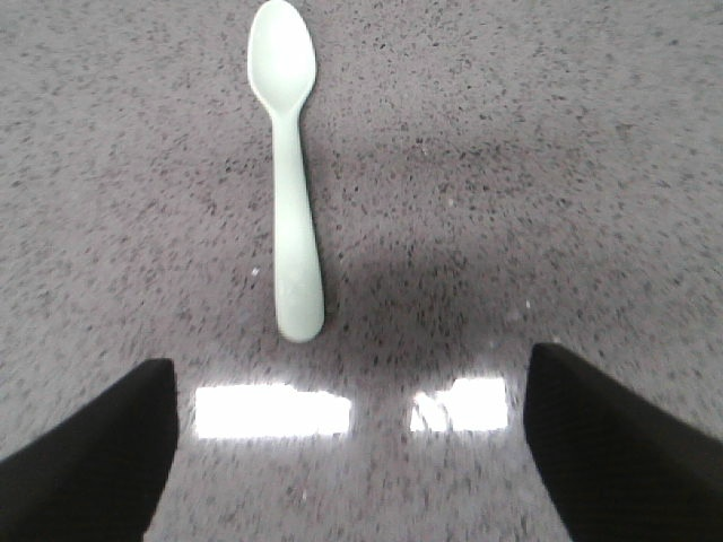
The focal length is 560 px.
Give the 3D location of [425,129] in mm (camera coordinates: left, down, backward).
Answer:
(-36, -56, -266)

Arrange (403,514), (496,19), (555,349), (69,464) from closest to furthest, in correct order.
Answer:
(69,464) < (555,349) < (403,514) < (496,19)

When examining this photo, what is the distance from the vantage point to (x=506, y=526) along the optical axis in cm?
24.3

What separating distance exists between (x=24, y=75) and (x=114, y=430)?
0.827 ft

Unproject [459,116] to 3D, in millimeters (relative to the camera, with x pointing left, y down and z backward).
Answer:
(-52, -62, -266)

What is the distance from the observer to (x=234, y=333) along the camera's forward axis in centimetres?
25.9

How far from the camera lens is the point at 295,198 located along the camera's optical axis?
0.25 metres

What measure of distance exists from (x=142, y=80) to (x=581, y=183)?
0.706 feet

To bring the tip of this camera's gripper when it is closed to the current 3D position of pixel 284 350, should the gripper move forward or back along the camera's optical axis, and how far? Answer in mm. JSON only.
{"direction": "forward", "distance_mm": 136}

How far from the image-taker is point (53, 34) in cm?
28.2

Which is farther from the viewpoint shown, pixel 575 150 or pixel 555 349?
pixel 575 150

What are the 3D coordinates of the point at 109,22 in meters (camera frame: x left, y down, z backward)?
(0.120, -0.112, -0.281)

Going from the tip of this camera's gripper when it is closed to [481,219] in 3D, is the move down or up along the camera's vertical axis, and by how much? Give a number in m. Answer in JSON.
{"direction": "up", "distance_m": 0.043}

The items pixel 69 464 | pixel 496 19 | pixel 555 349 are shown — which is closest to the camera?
pixel 69 464

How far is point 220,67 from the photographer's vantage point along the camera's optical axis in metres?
0.28

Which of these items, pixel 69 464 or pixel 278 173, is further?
pixel 278 173

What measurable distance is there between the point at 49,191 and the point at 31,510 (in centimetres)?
23.7

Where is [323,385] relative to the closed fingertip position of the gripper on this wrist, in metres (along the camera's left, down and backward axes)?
(0.012, 0.033, -0.133)

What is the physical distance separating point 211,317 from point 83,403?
0.229 ft

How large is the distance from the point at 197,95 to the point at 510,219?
161mm

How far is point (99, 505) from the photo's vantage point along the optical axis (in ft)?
0.29

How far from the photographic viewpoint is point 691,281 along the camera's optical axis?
25.2cm

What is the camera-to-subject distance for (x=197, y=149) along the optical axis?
27.0cm

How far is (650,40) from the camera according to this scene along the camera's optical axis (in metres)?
0.27

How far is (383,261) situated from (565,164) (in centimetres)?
9.6

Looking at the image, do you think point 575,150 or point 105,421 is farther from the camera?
point 575,150

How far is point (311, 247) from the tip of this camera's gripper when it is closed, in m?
0.14
